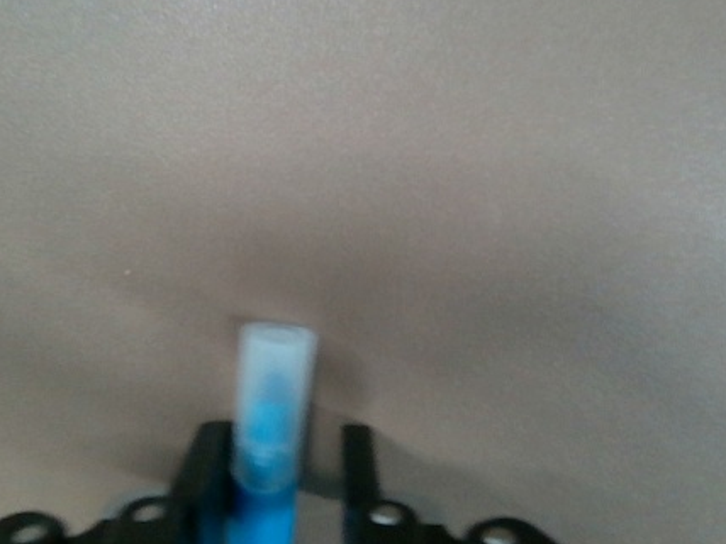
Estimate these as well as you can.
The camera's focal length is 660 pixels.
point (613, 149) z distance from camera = 143 millimetres
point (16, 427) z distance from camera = 158 millimetres
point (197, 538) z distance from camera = 136 millimetres
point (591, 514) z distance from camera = 164 millimetres
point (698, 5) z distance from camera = 136 millimetres
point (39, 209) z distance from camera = 145 millimetres
